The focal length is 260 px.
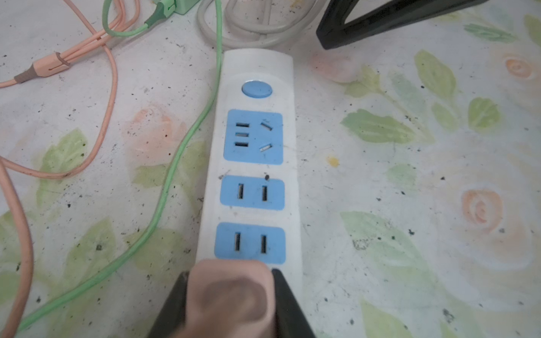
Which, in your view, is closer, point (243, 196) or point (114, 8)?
point (243, 196)

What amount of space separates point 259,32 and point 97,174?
177 millimetres

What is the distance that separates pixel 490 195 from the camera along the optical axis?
19.7 cm

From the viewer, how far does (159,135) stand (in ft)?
0.571

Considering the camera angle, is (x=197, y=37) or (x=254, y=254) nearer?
(x=254, y=254)

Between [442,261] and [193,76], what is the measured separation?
0.672 feet

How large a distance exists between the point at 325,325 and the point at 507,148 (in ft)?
0.603

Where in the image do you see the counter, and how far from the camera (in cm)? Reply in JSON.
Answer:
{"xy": [428, 238], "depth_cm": 17.8}

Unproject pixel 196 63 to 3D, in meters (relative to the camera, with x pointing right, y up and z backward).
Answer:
(-0.064, 0.085, -0.206)

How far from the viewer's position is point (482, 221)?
0.619 feet

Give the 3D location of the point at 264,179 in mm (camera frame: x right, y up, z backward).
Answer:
(-4, -5, -141)

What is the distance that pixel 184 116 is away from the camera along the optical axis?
18.3 cm

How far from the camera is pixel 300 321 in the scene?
0.076 metres

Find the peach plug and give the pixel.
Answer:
[227, 311]

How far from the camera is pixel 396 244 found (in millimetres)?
173

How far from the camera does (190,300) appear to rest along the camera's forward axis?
0.078m

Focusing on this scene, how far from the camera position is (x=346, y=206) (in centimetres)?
17.6

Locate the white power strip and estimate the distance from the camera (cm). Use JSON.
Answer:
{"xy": [254, 166], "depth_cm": 14.3}

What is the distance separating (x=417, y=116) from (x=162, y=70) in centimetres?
20.8

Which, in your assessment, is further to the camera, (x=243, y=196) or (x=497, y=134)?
(x=497, y=134)
